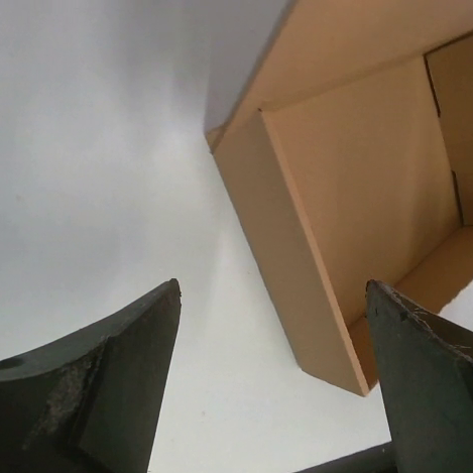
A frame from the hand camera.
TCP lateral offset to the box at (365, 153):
Right 0.08 meters.
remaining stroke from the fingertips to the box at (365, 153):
0.17 meters.
